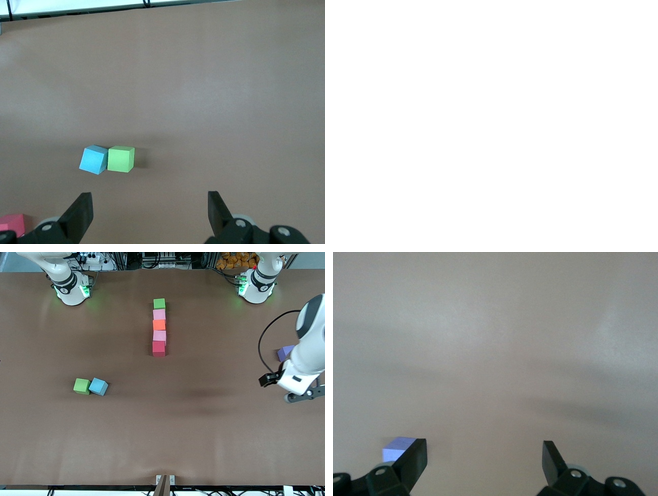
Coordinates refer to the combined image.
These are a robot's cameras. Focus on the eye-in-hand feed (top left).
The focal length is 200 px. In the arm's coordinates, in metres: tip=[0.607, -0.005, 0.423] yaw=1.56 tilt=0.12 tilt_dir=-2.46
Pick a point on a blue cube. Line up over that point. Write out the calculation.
Blue cube: pixel (93, 160)
Going straight down, the gripper lands at: (170, 139)
Error right in the picture ≈ -0.212 m
Error up in the picture ≈ -0.047 m
Picture right, in the arm's axes = (cos(yaw), sin(yaw)) = (cos(1.56), sin(1.56)) = (0.011, 1.000)
Picture up, in the arm's axes = (-sin(yaw), cos(yaw)) = (-1.000, 0.011)
Move = error right × picture right + error up × picture up = -0.212 × (0.011, 1.000) + (-0.047) × (-1.000, 0.011) = (0.045, -0.213) m
Goal = tip + move = (0.607, -0.005) + (0.045, -0.213) = (0.652, -0.218) m
Length of the move = √(0.045² + (-0.213)²) = 0.218 m
Lined up before moving (within 0.02 m)? 0.218 ≥ 0.02, so no
